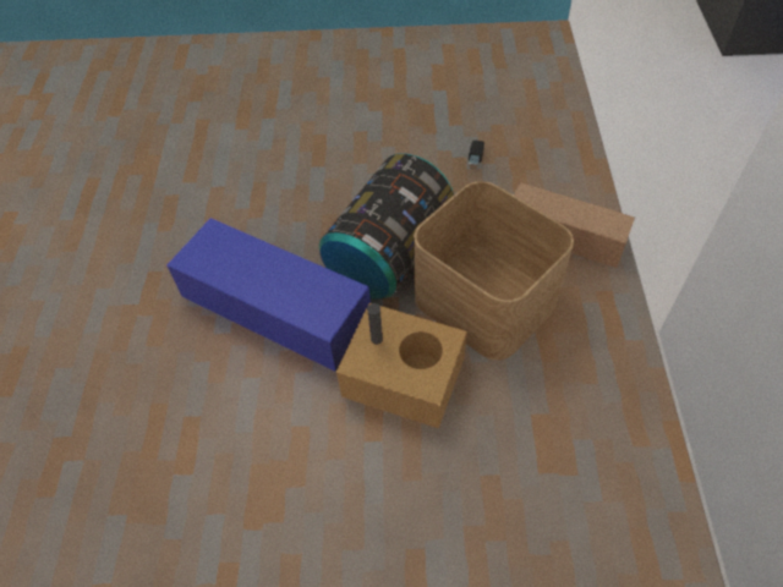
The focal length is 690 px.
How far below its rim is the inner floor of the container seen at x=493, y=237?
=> 0.079 m
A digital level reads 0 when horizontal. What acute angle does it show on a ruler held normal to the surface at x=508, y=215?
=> 0°
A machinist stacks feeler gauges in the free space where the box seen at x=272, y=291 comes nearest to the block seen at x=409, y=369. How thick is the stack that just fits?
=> 0.006 m
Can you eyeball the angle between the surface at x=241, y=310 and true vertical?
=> 0°
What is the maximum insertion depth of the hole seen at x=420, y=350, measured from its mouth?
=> 0.033 m
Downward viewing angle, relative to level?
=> 54°
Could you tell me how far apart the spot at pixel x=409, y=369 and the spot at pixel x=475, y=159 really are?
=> 0.257 m
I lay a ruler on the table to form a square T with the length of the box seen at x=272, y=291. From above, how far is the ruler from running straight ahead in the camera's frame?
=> 29°
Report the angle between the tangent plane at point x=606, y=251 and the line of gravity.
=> 0°
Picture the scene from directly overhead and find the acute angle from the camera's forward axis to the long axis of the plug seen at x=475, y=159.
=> 16°
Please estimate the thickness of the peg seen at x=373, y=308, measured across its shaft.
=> 0.009 m
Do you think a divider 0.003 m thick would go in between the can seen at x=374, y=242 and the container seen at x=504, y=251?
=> yes
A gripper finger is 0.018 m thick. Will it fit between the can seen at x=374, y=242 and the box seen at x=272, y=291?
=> no
